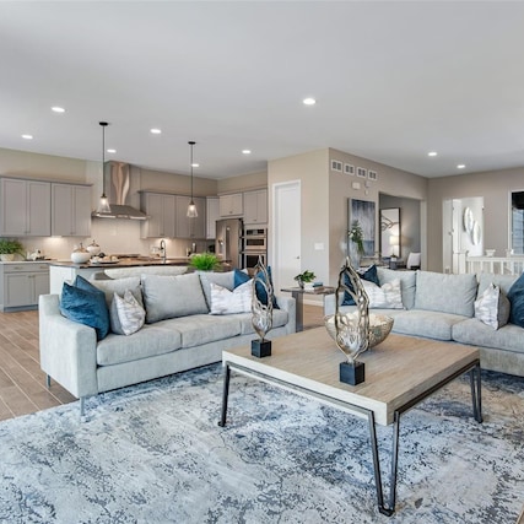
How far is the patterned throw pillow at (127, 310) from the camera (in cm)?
300.0
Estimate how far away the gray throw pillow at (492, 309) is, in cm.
326.2
